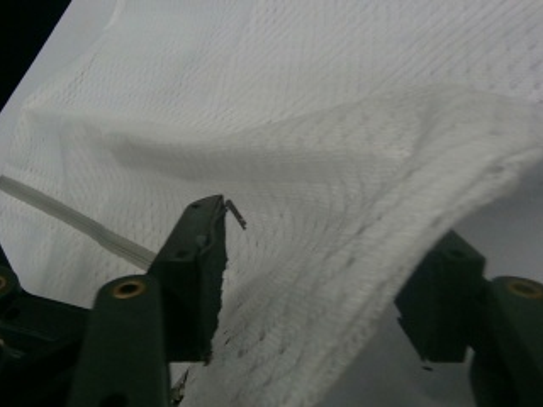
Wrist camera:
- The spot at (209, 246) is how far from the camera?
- Approx. 8.0 centimetres.
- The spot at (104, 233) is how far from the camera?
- Approx. 21.8 centimetres.
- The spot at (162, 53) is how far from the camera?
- Approx. 26.8 centimetres.
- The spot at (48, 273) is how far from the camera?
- Approx. 23.2 centimetres.
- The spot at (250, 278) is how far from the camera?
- Approx. 16.1 centimetres.
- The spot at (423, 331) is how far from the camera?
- Approx. 7.9 centimetres.
